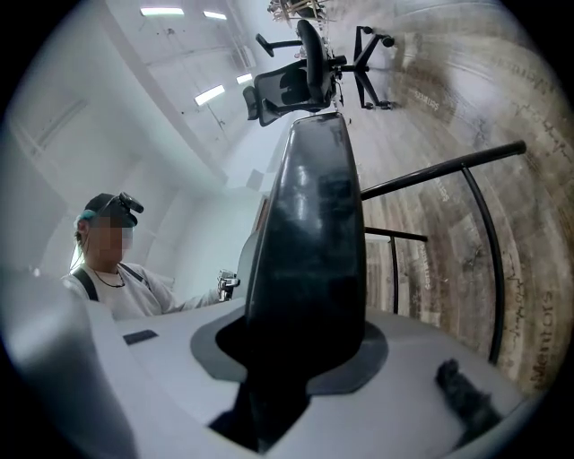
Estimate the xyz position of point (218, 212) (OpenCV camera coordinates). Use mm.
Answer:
(-1269, -309, 2255)

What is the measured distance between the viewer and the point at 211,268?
1.771m

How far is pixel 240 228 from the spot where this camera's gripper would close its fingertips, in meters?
1.965

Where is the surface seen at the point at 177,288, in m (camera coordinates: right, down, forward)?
(-1.880, 0.990, 1.783)

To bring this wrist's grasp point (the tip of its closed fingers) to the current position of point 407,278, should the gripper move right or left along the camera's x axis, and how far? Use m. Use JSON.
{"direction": "right", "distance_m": 0.574}

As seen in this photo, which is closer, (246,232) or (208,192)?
(246,232)

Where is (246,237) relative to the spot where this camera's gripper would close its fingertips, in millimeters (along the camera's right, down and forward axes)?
(-595, 57, 1734)

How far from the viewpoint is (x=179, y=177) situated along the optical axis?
2.041 metres

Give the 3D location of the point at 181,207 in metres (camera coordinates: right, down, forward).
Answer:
(-2.214, -0.447, 2.343)

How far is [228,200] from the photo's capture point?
231.5cm

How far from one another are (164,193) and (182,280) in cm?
167.2

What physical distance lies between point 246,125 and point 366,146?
4608 mm

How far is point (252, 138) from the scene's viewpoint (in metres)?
3.304

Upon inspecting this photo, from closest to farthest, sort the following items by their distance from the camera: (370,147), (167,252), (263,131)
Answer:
(370,147) < (167,252) < (263,131)

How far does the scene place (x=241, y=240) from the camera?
1.837 m

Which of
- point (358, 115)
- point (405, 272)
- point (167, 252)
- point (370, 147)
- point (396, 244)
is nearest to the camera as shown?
point (405, 272)

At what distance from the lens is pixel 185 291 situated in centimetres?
171.2

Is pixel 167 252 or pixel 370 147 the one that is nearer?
pixel 370 147

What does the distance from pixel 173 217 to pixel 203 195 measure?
74.6cm

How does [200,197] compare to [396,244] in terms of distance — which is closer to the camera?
[396,244]

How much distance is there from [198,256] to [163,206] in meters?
1.239

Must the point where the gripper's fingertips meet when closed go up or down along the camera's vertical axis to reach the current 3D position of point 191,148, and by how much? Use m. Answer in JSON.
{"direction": "up", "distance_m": 1.197}

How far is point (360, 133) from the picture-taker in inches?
52.70

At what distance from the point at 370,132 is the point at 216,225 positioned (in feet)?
7.923

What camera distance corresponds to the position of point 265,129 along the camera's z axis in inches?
133.19

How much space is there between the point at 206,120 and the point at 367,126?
150.58 inches

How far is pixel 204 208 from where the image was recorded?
2.438 m
